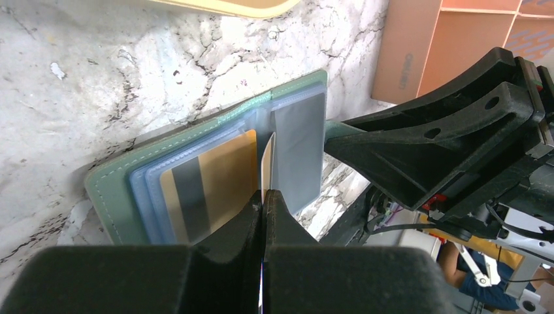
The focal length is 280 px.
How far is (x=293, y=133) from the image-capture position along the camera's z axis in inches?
7.06

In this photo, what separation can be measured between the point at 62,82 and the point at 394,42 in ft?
0.82

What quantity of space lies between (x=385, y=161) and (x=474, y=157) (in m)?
0.06

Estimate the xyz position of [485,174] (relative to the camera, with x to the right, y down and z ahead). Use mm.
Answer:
(121, 8, 164)

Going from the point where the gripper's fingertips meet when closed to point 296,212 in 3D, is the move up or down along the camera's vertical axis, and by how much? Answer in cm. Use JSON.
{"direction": "down", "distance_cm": 2.0}

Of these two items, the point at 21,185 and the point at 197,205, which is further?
the point at 197,205

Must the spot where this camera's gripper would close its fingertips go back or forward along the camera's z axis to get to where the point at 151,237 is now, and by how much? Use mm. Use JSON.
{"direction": "back", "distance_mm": 30}

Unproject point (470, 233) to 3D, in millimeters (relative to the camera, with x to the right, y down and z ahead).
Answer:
(252, 96, 370)

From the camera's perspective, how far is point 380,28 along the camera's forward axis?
0.25m

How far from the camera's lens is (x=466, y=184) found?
0.575 feet

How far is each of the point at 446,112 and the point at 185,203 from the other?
0.17 m

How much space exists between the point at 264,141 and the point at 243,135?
1.8 centimetres

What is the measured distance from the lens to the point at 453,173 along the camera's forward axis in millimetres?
171

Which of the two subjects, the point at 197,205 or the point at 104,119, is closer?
the point at 104,119

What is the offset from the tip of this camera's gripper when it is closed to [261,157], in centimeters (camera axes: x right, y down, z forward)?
(-0.3, -2.0, 1.0)

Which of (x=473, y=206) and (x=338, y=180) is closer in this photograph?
(x=473, y=206)

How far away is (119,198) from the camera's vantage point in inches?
4.18

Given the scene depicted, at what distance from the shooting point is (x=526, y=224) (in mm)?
340

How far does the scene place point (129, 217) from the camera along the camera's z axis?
0.11 meters

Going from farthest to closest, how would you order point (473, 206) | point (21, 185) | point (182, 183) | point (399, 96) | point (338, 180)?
1. point (338, 180)
2. point (399, 96)
3. point (473, 206)
4. point (182, 183)
5. point (21, 185)

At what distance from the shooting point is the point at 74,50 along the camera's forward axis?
8.6 cm

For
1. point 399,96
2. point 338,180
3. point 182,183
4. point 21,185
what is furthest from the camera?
point 338,180

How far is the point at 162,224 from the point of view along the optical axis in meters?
0.12

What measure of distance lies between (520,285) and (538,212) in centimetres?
75.0

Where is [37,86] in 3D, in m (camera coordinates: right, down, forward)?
(-0.071, -0.022, 0.082)

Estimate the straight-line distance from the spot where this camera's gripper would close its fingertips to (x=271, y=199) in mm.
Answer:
25

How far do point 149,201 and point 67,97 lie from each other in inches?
1.85
